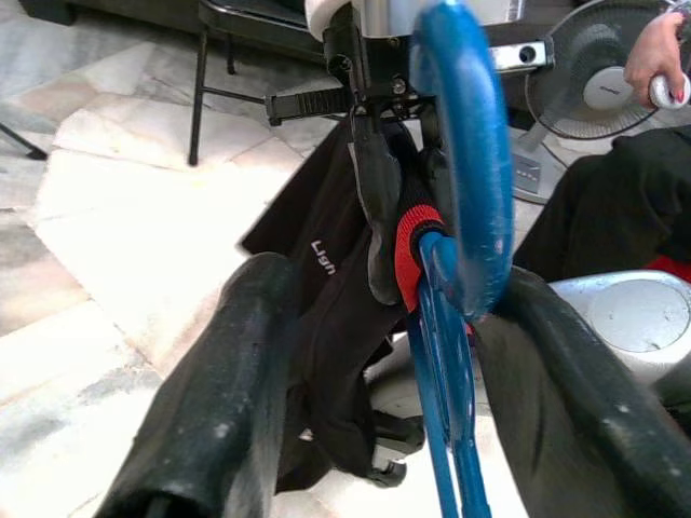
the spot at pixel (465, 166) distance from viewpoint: 60 mm
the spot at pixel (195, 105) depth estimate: 1074 mm
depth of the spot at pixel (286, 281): 89 mm
